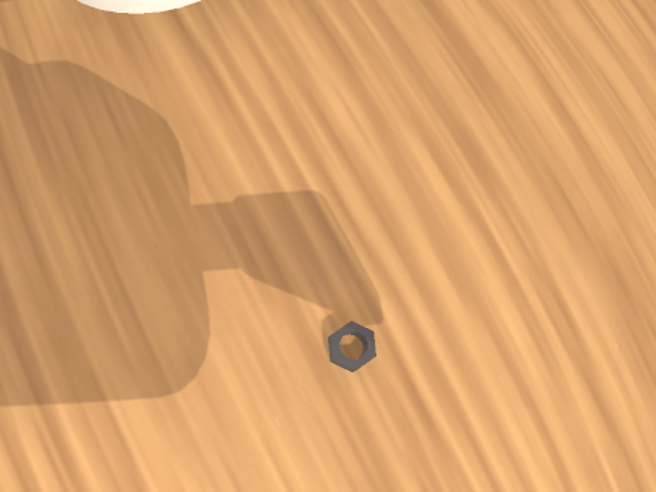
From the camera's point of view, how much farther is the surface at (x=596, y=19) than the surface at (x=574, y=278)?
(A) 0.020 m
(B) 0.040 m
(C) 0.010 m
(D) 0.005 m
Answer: (B)
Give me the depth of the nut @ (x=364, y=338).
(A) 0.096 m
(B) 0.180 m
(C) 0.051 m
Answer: (B)
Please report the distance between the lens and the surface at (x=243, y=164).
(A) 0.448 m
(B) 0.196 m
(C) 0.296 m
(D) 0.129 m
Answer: (B)
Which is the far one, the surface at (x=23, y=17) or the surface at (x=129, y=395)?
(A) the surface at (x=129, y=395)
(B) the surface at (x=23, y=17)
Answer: (B)
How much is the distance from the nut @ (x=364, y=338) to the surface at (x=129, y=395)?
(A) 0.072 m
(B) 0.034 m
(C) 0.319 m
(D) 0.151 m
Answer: (A)
